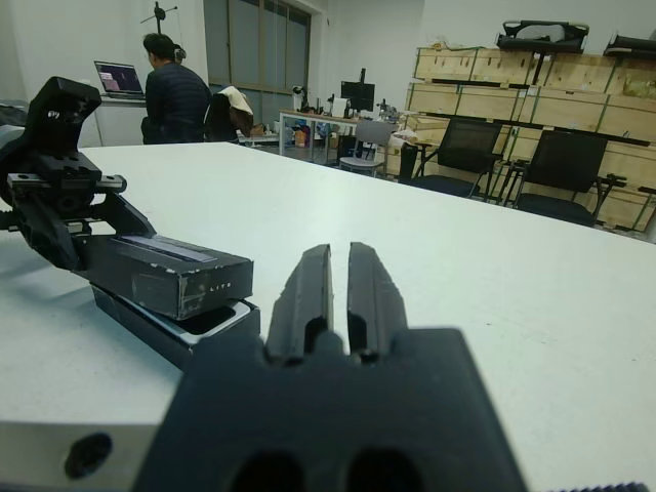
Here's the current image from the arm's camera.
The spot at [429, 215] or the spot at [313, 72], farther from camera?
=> That's the spot at [313, 72].
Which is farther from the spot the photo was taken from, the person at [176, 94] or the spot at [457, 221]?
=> The person at [176, 94], it's more distant.
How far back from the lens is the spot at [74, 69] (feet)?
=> That's 9.2 feet.
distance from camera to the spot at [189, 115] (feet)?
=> I'd estimate 7.0 feet.
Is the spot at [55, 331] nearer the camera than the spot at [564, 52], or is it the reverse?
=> The spot at [55, 331], I think.
